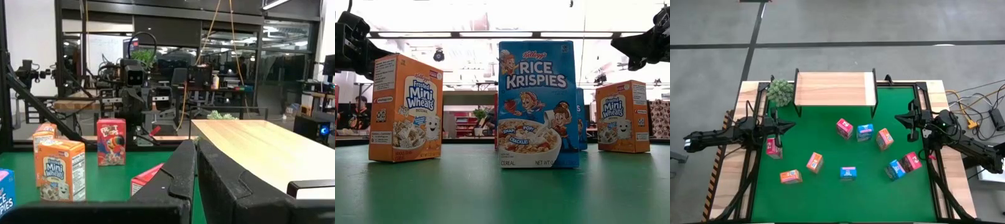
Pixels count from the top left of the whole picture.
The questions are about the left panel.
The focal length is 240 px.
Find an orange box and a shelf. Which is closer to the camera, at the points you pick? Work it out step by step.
Orange box: at (60, 170), depth ≈ 42.4 cm
Shelf: at (266, 153), depth ≈ 34.6 cm
Depths: 34.6 < 42.4
Answer: shelf
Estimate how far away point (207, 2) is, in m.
4.592
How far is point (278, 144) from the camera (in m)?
0.391
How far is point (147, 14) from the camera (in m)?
4.532
